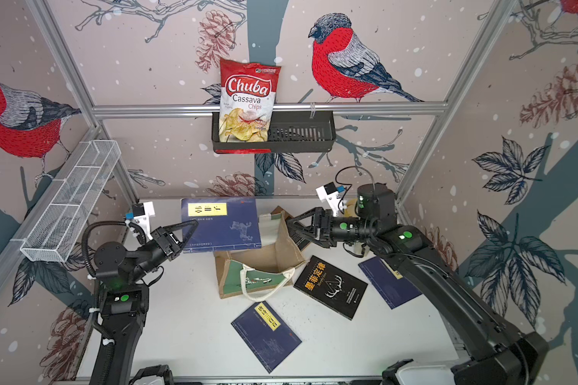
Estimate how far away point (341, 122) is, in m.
1.013
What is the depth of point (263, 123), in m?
0.880
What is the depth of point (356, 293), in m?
0.925
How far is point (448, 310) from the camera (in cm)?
45.9
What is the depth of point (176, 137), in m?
1.059
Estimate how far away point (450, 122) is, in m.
0.964
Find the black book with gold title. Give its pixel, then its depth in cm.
(339, 290), 93.5 cm
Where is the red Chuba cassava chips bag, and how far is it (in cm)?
(246, 108), 86.3 cm
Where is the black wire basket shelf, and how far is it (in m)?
(290, 131), 1.087 m
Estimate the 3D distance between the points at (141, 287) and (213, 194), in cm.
74.5
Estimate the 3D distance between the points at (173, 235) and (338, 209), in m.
0.378
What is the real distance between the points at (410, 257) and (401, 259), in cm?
1.4
